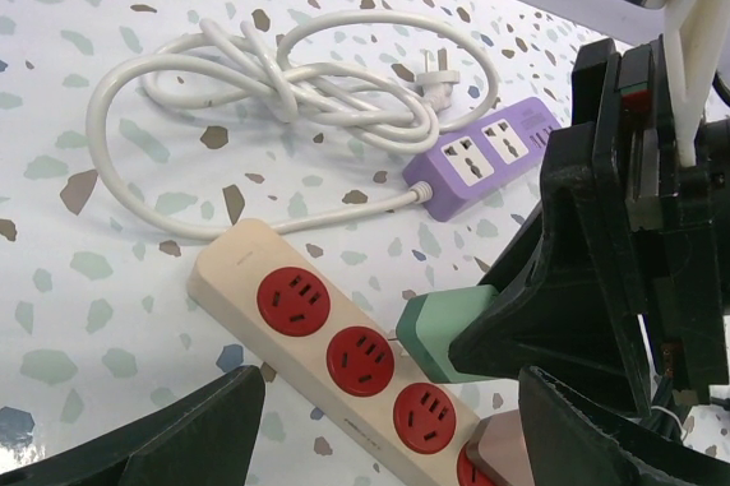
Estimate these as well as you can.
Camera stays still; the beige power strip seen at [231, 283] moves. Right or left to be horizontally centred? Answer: right
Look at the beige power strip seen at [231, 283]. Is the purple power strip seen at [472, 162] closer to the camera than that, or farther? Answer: farther
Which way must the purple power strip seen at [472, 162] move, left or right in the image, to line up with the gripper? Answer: left
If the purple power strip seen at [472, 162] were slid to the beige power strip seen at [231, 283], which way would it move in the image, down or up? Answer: down
